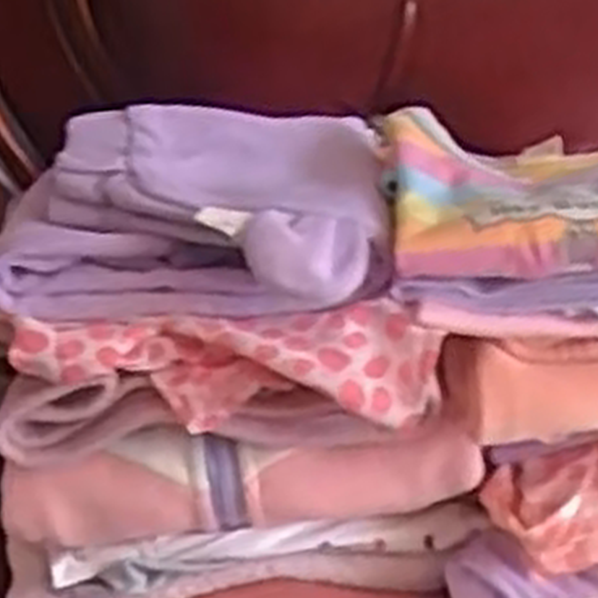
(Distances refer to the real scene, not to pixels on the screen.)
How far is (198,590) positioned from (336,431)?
0.109m

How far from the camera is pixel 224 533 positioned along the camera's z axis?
62.0cm

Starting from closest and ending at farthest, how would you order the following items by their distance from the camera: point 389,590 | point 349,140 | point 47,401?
point 47,401, point 389,590, point 349,140

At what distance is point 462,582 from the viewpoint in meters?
0.606

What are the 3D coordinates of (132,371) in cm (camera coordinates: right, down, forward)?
(-7.4, 3.2, 58.1)

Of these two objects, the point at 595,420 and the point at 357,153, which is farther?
the point at 357,153

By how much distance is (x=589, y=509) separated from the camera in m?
0.590

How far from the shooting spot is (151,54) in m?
1.137

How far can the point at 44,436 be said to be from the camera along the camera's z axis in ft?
1.948

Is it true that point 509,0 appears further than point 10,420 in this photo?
Yes

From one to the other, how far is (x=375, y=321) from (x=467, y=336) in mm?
43

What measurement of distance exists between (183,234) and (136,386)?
7.2cm

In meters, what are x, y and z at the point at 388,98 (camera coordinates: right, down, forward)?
(0.053, -0.121, 0.758)

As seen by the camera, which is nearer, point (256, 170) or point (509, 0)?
point (256, 170)

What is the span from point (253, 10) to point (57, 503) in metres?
0.535

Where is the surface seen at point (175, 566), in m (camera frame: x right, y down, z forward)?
(-0.058, 0.127, 0.625)

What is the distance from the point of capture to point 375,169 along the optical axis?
675 millimetres

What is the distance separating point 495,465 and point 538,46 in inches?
10.29

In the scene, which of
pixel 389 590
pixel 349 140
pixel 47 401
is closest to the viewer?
pixel 47 401

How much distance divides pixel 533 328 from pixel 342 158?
0.523 feet

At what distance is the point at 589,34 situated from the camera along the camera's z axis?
741 millimetres

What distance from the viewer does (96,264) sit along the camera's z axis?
0.596m

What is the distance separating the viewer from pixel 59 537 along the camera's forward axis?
0.614 metres
